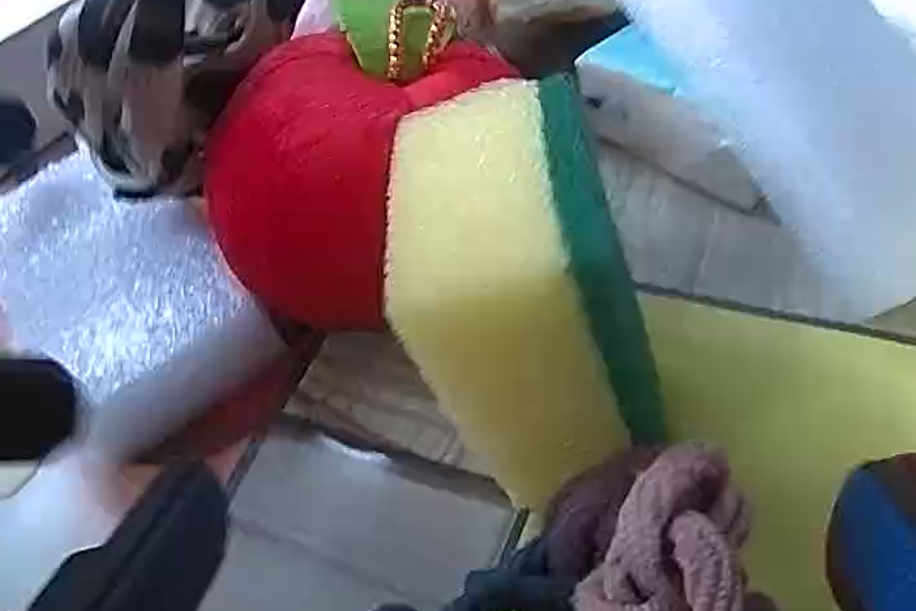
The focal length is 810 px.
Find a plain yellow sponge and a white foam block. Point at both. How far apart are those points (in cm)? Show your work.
Plain yellow sponge: at (486, 307), depth: about 9.6 cm
White foam block: at (834, 114), depth: about 15.2 cm
Offset across the image: about 7.4 cm
Depth offset = 15.2 - 9.6 = 5.6 cm
Straight-line distance = sqrt(offset across the image^2 + depth offset^2) = sqrt(7.4^2 + 5.6^2) = 9.3 cm
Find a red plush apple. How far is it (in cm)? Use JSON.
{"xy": [304, 142], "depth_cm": 13.9}
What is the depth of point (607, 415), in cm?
10.6
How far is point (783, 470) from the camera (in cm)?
13.8
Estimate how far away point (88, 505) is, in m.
0.138
